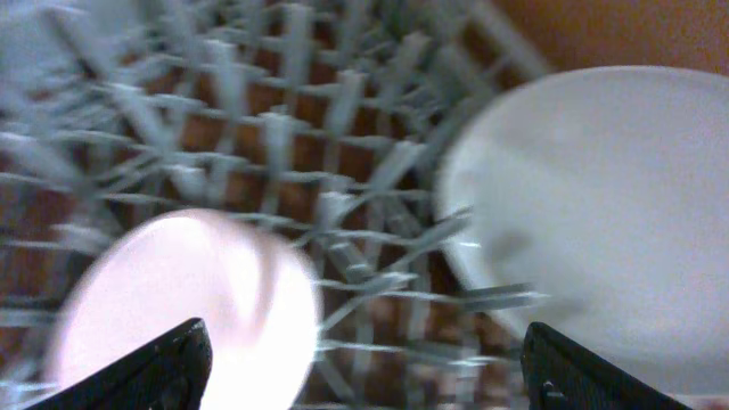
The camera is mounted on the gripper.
For alignment with the white bowl seen at [586, 166], the direction of travel is right.
The along-axis distance from the fingertips to the white bowl seen at [586, 166] works out to 17.0 cm.
